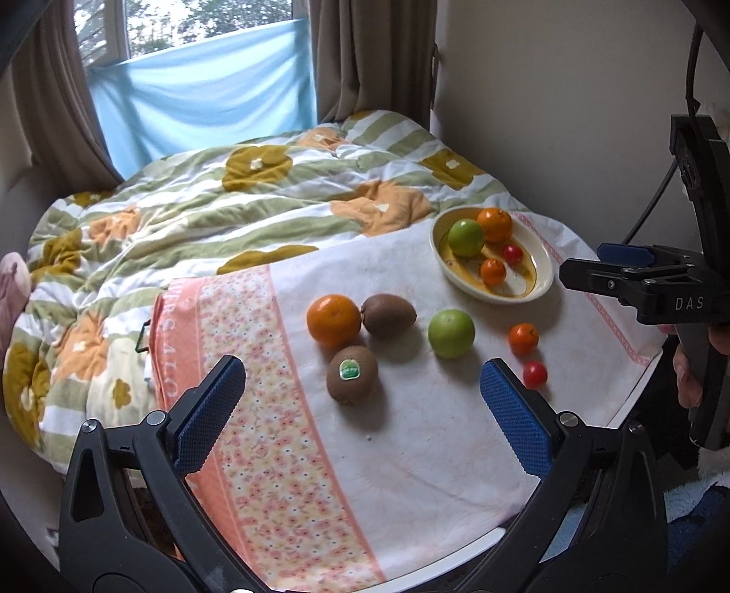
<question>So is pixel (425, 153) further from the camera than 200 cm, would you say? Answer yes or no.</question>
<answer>No.</answer>
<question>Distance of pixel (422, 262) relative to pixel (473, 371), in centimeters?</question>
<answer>16.7 cm.</answer>
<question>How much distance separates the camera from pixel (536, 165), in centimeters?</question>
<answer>85.2 cm.</answer>
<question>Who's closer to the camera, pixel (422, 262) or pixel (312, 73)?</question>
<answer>Pixel (422, 262).</answer>
